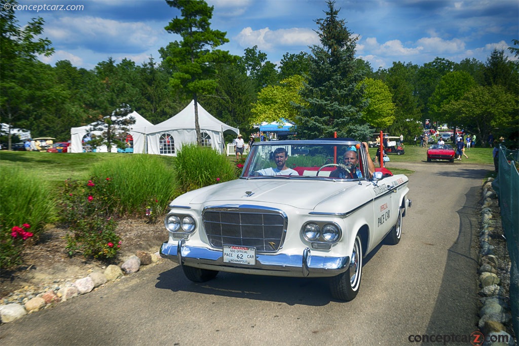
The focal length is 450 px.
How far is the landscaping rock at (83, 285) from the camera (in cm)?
543.4
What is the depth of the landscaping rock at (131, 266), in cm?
630.1
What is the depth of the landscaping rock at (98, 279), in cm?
569.5
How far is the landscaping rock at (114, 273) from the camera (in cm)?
597.3
